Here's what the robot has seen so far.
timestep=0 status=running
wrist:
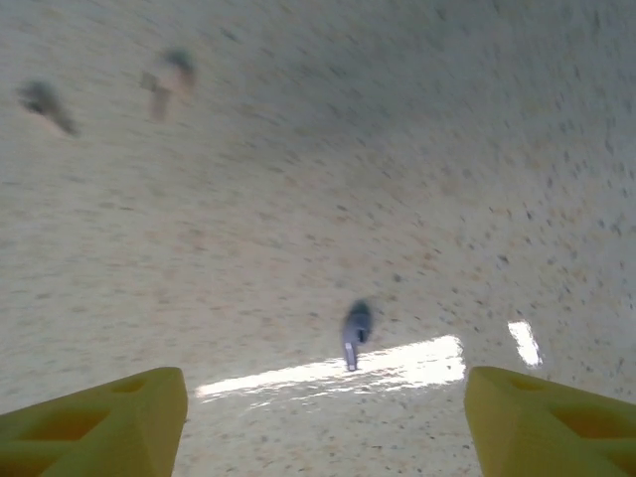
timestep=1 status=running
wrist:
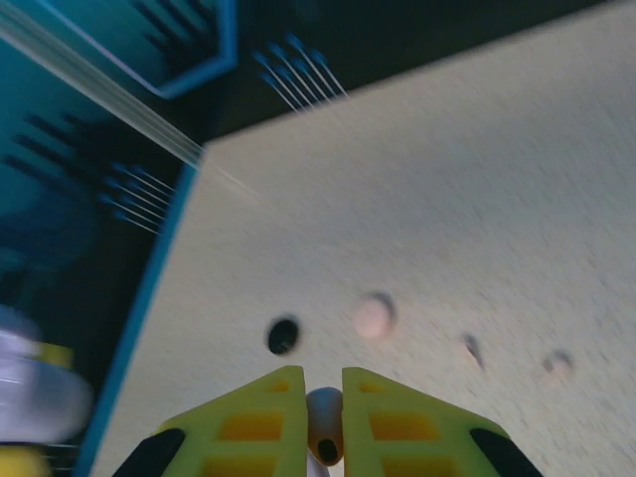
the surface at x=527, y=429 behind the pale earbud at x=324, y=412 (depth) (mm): 238
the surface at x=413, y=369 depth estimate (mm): 410
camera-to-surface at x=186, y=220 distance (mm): 808
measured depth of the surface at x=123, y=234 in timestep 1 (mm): 799
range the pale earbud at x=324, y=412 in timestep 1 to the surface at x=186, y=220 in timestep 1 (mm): 770
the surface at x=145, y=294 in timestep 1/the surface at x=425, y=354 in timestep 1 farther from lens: surface at x=145, y=294 in timestep 1
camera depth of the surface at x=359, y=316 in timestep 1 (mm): 454
